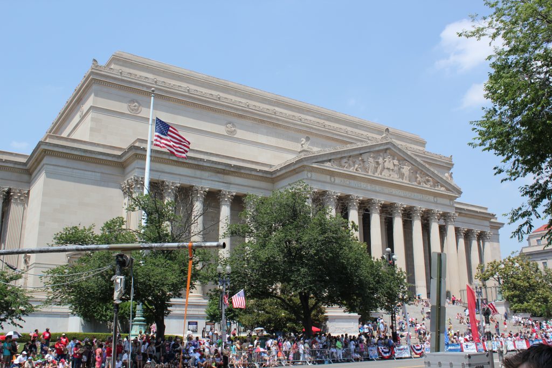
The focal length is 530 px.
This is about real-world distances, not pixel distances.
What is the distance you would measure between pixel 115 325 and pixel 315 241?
787 inches

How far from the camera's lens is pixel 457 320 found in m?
49.5

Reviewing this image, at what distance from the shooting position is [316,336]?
117 feet

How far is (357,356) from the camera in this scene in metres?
31.6

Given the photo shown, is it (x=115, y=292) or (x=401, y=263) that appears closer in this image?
(x=115, y=292)

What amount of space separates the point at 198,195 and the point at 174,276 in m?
20.7

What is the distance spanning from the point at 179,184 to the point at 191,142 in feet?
36.1

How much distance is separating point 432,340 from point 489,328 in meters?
39.2

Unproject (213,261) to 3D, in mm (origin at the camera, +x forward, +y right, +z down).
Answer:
(44281, -5206, 6435)

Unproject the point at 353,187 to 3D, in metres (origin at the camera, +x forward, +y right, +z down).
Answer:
(53.28, 7.72, 0.32)

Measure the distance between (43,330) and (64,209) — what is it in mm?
10211

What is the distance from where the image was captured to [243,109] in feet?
209

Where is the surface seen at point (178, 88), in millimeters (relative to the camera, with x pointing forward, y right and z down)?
(59938, -10978, -10706)

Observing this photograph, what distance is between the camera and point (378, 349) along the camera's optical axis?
32.9 metres

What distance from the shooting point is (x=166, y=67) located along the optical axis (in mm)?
63250

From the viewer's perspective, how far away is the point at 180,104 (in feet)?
197

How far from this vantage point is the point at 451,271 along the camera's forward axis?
59281mm

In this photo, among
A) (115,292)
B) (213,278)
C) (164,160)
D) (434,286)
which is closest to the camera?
(434,286)

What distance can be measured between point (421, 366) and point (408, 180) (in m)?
34.3

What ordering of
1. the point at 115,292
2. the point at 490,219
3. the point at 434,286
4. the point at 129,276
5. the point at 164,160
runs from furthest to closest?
1. the point at 490,219
2. the point at 164,160
3. the point at 129,276
4. the point at 115,292
5. the point at 434,286

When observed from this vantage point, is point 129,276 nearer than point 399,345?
Yes

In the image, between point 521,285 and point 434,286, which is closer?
point 434,286

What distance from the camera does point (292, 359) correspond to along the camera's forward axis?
29.4 meters
